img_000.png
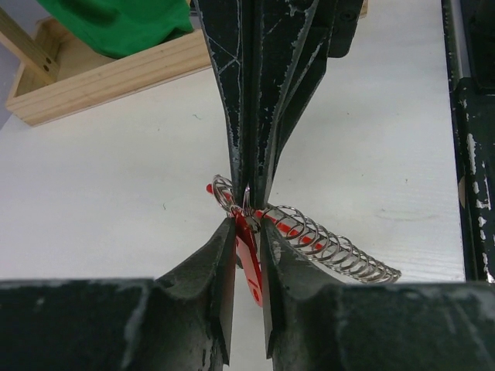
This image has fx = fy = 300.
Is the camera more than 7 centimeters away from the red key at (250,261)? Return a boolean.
true
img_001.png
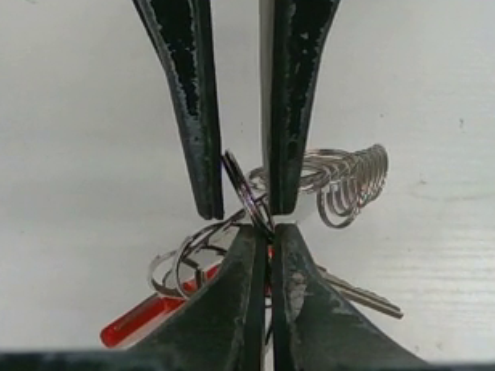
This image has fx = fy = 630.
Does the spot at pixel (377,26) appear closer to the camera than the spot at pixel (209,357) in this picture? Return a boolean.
false
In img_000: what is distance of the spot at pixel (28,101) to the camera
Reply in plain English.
About 46 centimeters.
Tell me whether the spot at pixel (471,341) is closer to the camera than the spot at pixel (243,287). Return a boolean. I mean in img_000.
true
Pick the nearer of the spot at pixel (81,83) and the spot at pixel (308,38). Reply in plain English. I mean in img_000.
The spot at pixel (308,38) sits closer.
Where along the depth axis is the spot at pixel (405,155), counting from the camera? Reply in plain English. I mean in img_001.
32 centimeters, roughly.
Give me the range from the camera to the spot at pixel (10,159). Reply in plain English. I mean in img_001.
It's roughly 35 centimeters from the lens.
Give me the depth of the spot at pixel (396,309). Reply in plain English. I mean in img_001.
The spot at pixel (396,309) sits about 29 centimeters away.
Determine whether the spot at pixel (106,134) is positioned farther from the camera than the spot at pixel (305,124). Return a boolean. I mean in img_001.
true
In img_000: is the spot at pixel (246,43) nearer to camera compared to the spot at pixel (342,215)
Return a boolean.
true
